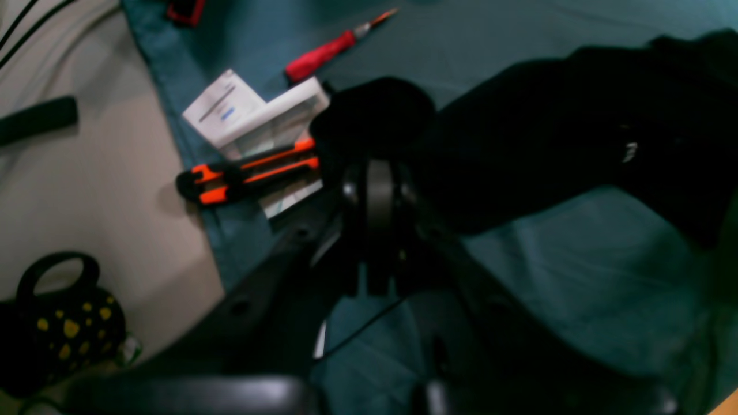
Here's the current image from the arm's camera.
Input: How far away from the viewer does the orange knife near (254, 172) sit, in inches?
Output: 12.0 inches
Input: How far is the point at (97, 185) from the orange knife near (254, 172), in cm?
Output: 16.4 centimeters
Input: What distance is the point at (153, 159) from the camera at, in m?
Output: 0.315 meters
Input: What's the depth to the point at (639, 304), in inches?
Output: 12.7 inches
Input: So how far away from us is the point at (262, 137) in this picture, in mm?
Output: 317 millimeters
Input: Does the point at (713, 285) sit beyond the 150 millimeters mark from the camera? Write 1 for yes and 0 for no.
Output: 1
